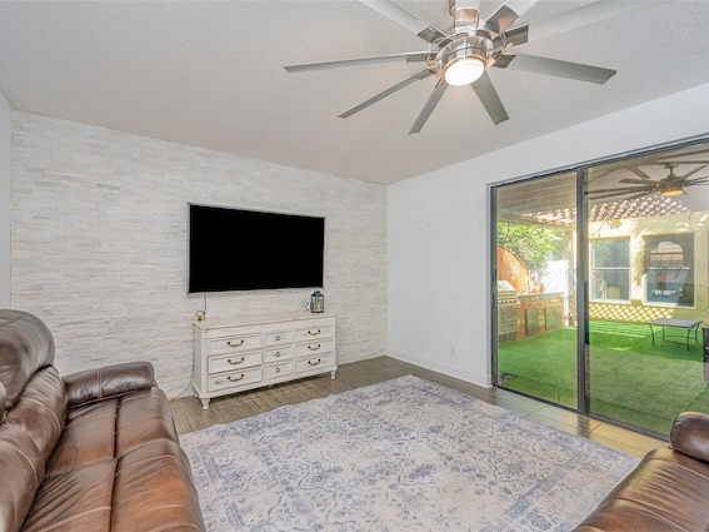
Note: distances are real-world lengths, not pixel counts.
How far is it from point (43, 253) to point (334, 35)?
2.77m

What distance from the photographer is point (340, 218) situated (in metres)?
4.45

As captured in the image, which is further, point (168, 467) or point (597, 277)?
point (597, 277)

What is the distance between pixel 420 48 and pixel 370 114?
2.48ft

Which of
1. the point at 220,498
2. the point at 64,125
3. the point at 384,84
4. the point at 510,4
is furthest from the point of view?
the point at 64,125

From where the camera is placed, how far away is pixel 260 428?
2581 mm

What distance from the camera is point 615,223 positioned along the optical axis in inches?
114

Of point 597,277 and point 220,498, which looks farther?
point 597,277

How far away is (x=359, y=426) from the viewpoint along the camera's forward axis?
267 centimetres

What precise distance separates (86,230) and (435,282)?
3611 millimetres

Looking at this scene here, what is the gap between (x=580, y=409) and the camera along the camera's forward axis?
3.00m

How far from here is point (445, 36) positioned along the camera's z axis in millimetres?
1423

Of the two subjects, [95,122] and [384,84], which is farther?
[95,122]

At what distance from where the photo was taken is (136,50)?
185cm

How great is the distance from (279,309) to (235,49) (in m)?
2.68

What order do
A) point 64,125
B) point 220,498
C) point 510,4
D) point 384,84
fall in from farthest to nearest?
point 64,125
point 384,84
point 220,498
point 510,4

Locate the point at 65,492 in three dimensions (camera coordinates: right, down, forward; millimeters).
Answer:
(-1041, 815, 1179)

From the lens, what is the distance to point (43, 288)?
8.64ft

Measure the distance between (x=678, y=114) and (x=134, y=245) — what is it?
440 centimetres

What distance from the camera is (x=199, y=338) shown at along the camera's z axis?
3.12m

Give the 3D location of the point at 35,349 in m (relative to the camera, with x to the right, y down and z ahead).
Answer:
(-1.58, 0.42, 1.62)

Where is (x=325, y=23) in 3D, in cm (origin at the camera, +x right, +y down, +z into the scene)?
(-15, -122, 170)

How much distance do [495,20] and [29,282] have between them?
3.53m
